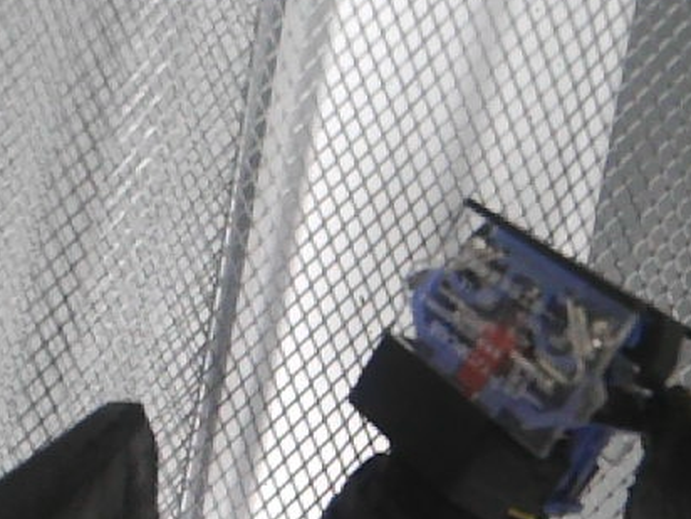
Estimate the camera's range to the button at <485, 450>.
12.5 cm.

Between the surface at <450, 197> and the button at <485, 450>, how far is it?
12.7 cm.

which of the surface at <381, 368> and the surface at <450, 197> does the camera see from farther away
The surface at <450, 197>.

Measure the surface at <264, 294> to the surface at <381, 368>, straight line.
12.0 cm.

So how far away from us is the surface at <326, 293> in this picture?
25.1 cm.

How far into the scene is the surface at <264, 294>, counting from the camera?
25.4 cm.

